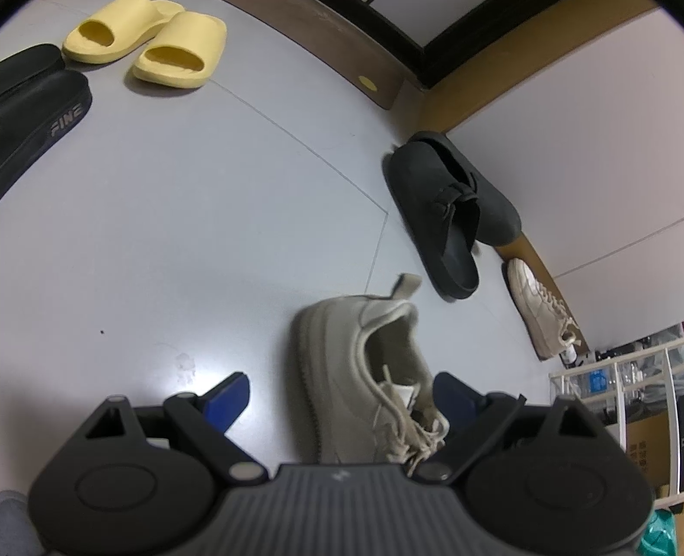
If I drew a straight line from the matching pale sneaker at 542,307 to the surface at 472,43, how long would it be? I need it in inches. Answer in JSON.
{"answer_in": 32}

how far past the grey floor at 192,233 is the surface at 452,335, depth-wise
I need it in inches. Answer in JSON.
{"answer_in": 8}

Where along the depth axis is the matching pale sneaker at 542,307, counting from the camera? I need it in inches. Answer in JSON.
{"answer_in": 27}

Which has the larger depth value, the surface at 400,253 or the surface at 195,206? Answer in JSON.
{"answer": "surface at 400,253"}

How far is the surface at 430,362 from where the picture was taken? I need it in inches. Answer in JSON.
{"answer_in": 17}

